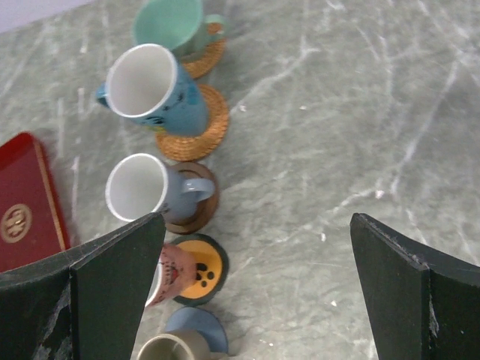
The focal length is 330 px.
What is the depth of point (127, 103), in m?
0.341
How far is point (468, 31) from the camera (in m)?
0.357
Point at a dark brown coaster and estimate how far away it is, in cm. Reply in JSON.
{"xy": [193, 170], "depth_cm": 40.4}
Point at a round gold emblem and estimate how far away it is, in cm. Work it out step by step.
Pixel: (16, 217)
Endpoints: (6, 241), (24, 205)
Size in the image = sqrt((24 - 6)**2 + (241 - 205)**2) = 40 px
Real size ~ 5.7 cm
Depth = focal length * real size / size in the image = 330 * 5.7 / 40 = 47.0 cm
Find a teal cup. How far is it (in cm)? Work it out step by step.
Pixel: (171, 20)
Endpoints: (133, 31), (224, 31)
Size in the image = 224 - 133 = 91 px
Real size ~ 11.4 cm
Depth = focal length * real size / size in the image = 330 * 11.4 / 91 = 41.3 cm
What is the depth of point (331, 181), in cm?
36.1
